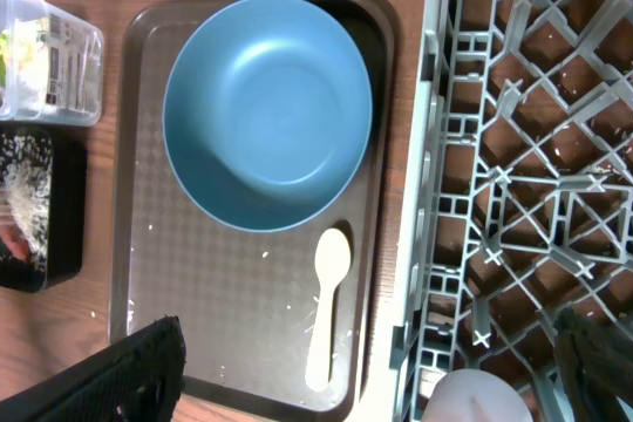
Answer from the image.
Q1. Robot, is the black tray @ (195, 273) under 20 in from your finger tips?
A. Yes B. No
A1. A

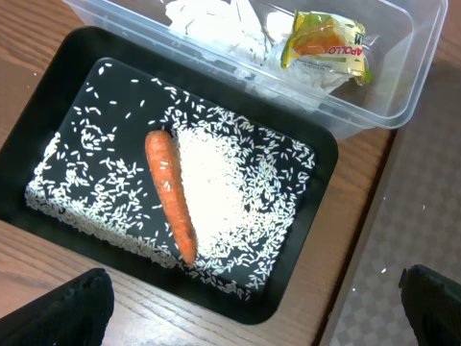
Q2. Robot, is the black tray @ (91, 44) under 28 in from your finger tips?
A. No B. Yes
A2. B

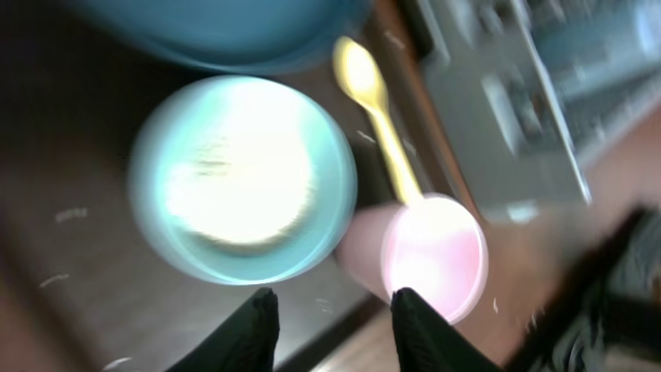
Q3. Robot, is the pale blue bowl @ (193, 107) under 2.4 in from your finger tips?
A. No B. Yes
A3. A

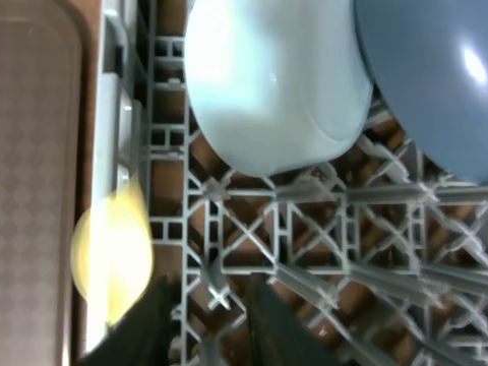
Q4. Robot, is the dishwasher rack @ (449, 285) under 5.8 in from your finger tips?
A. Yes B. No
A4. B

